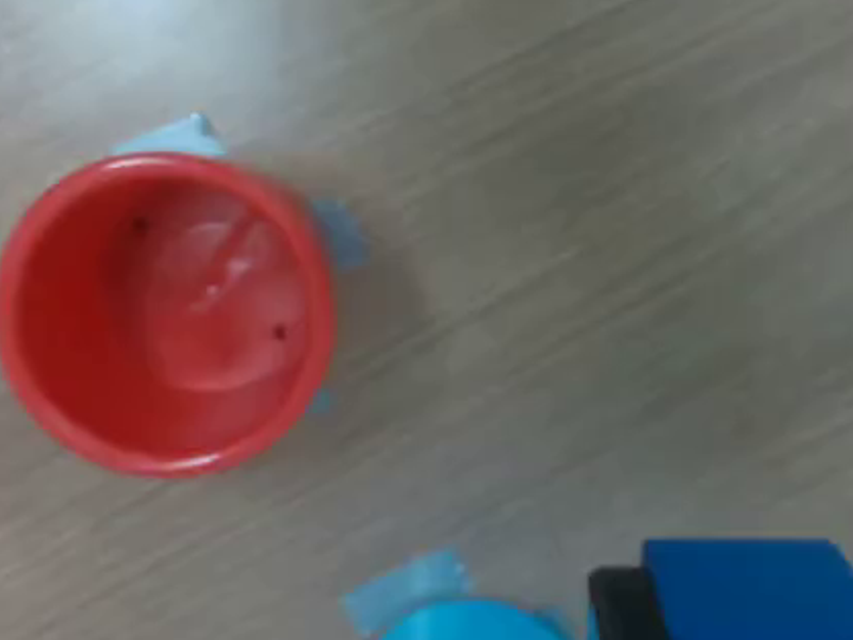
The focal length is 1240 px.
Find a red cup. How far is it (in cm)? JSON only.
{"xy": [162, 299], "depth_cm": 42.4}
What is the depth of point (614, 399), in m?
0.440
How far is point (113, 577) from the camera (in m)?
0.444
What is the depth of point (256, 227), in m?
0.421
